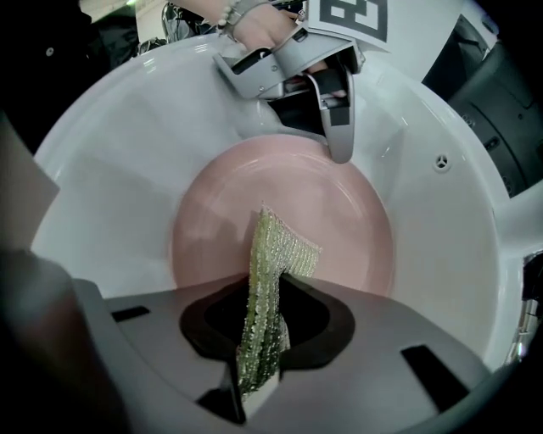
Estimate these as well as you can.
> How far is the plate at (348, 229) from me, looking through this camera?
156 millimetres
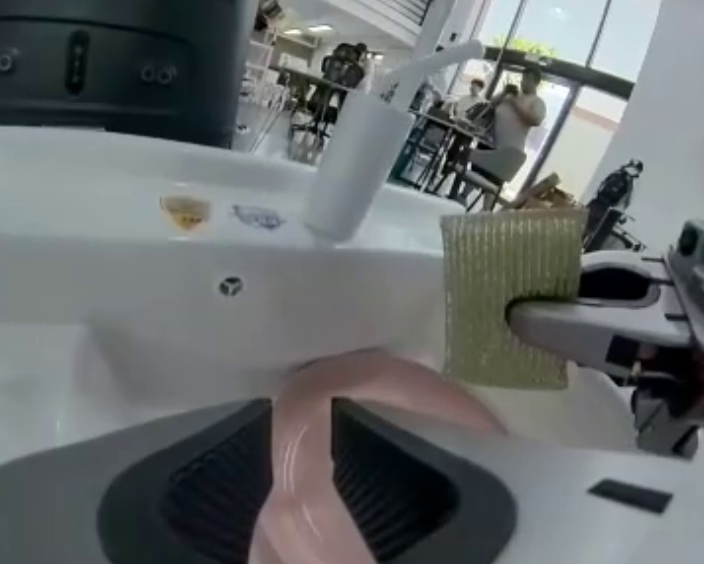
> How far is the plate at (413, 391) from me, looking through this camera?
340 millimetres
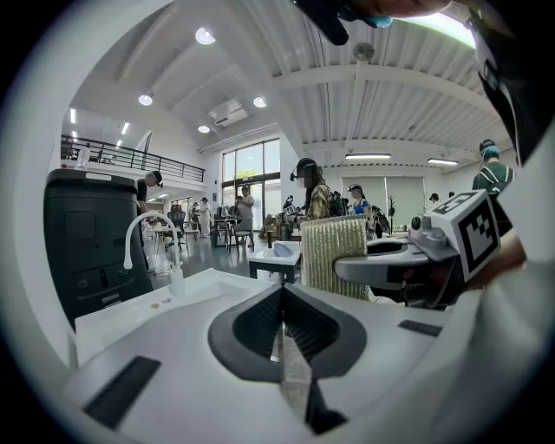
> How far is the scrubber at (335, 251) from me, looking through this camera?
144 millimetres
